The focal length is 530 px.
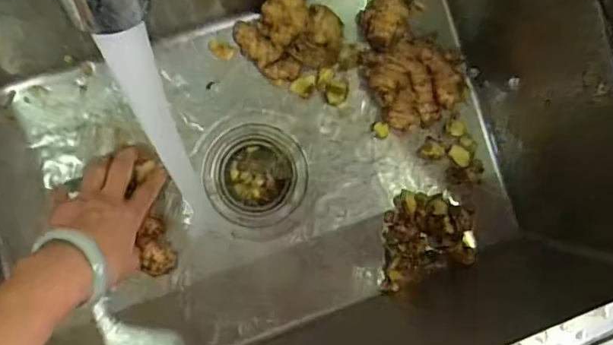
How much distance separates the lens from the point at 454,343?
1.876 feet

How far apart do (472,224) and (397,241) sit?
94 mm

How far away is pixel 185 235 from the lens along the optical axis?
56.5 centimetres

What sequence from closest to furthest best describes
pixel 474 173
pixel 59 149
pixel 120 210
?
pixel 120 210
pixel 59 149
pixel 474 173

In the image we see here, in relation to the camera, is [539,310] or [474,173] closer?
[539,310]

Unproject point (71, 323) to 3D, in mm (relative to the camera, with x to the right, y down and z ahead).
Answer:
(-238, 153, 547)

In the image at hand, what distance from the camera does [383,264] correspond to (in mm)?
588

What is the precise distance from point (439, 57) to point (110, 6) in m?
0.478

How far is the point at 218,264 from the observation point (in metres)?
0.575

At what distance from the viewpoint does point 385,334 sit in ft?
1.862

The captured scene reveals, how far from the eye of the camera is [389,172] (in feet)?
1.941

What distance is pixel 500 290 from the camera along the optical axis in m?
0.586

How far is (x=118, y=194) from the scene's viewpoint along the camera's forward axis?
498 millimetres

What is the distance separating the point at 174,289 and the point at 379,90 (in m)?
0.303

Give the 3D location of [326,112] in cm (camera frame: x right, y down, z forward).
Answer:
(2.2, -6.6, 58.0)

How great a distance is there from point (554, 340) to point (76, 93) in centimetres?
49.6

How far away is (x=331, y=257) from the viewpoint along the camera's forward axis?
1.916 ft

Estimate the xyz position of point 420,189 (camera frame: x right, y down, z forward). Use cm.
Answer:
(12.7, 1.9, 59.1)

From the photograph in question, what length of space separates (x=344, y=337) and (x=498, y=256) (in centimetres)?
19.6

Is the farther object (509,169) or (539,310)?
(509,169)

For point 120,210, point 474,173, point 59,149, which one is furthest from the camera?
point 474,173

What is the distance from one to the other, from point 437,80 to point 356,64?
0.090 metres

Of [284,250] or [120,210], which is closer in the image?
[120,210]
